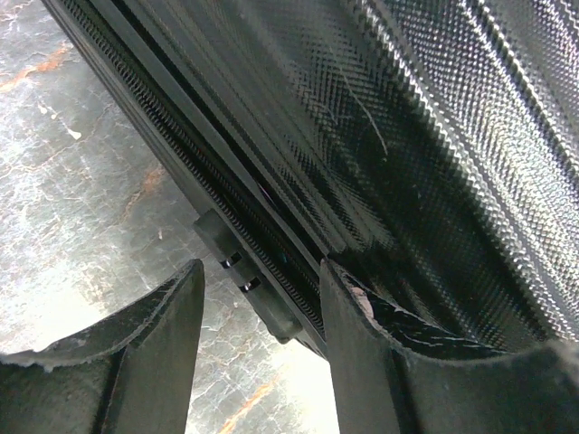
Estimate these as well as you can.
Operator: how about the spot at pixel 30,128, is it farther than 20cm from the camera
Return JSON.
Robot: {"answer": true}
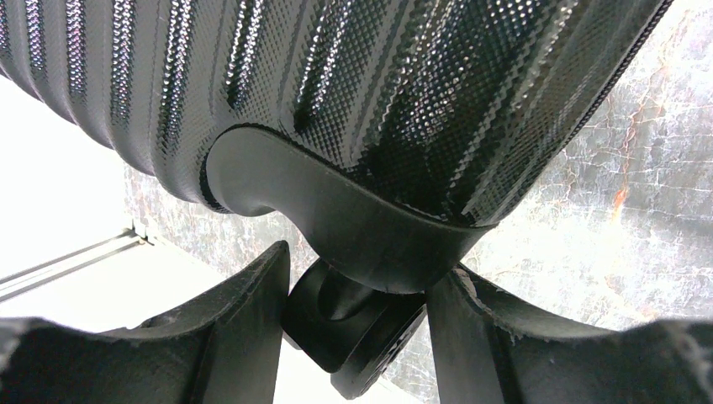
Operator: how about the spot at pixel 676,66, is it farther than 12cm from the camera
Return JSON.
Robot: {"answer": true}
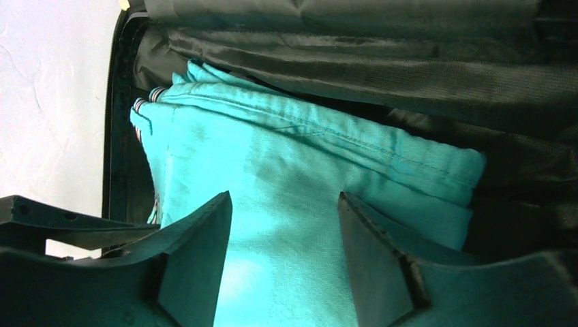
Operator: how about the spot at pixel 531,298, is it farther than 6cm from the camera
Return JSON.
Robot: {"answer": false}
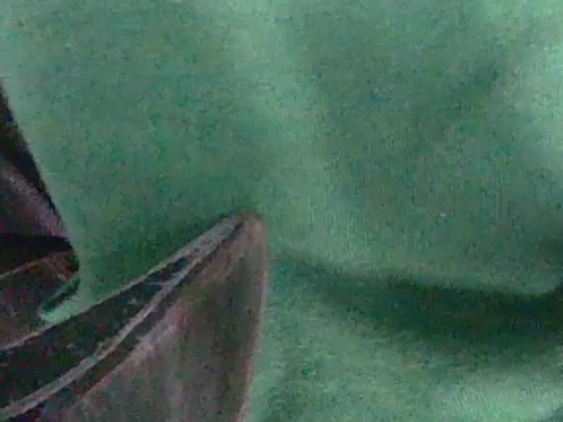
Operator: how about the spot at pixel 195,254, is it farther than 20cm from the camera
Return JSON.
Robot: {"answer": false}
